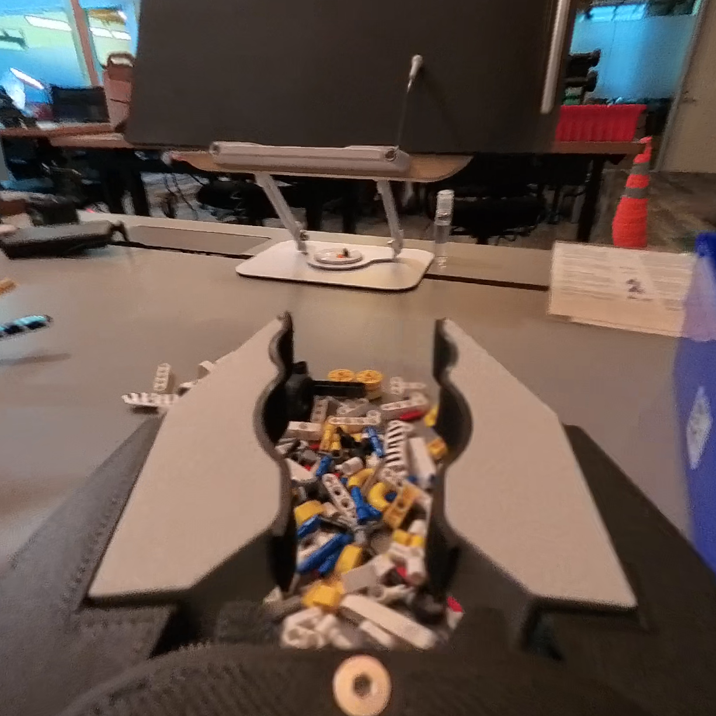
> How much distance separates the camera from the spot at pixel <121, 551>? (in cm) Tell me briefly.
In this image, the depth of the spot at pixel <121, 551> is roughly 6.8 cm.
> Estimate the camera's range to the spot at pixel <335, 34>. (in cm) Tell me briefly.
Seen from the camera, the spot at pixel <335, 34> lies at a depth of 46.0 cm.
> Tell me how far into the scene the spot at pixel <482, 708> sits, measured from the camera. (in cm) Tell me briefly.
The spot at pixel <482, 708> has a depth from the camera of 4.8 cm.
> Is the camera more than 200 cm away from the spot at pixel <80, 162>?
yes
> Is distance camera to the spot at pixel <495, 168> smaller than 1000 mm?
no
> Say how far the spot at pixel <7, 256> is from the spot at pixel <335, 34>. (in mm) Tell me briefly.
The distance from the spot at pixel <7, 256> to the spot at pixel <335, 34> is 507 mm.
